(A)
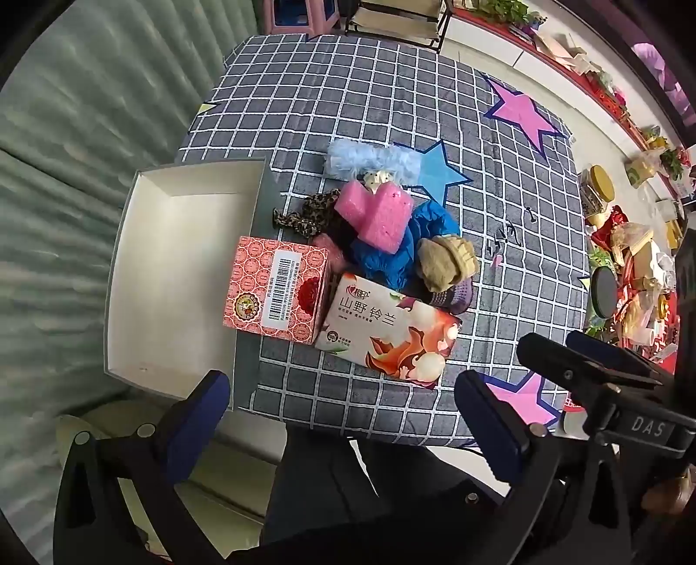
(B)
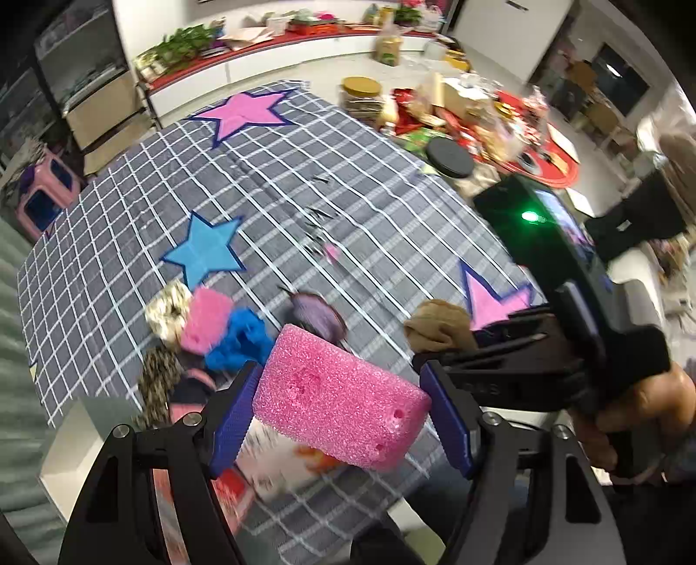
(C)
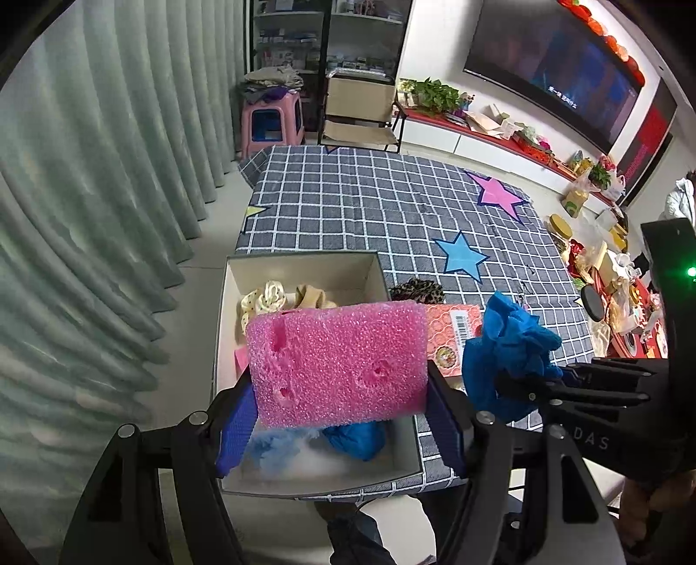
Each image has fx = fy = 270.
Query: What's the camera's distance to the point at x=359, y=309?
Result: I'd estimate 9.7 cm.
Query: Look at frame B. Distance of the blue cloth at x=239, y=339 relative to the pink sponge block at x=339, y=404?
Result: Roughly 18.6 cm.
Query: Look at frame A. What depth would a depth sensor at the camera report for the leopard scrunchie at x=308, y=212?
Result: Looks like 31.8 cm.
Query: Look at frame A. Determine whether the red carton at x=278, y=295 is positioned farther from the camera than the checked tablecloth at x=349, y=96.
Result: Nope
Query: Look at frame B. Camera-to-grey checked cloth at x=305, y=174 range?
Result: The camera is 37.8 cm from the grey checked cloth at x=305, y=174.
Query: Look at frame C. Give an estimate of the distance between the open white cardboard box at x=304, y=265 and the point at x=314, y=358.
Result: Roughly 27.4 cm in a straight line.
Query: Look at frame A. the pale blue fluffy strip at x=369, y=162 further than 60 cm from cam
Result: Nope
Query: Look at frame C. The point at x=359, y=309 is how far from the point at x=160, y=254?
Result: Looks like 99.5 cm.
